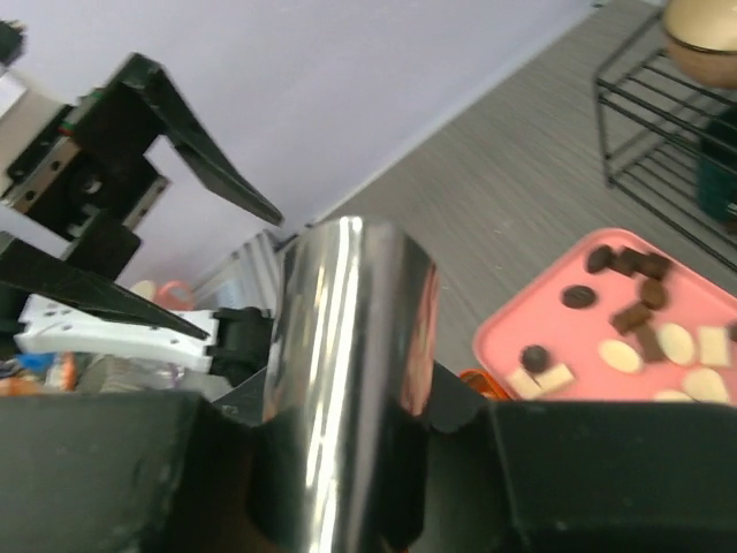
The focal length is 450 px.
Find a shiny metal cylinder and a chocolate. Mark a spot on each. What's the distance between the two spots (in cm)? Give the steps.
Shiny metal cylinder: at (354, 325), depth ≈ 7.1 cm
Chocolate: at (577, 296), depth ≈ 49.0 cm
Offset across the image ≈ 22.9 cm
Depth offset = 49.0 - 7.1 = 41.9 cm
Distance = √(offset across the image² + depth offset²) = √(22.9² + 41.9²) = 47.7 cm
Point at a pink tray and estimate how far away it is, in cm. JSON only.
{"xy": [536, 317], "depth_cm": 50.9}
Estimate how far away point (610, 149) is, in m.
0.570
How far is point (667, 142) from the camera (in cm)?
52.3
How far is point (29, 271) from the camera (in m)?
0.223
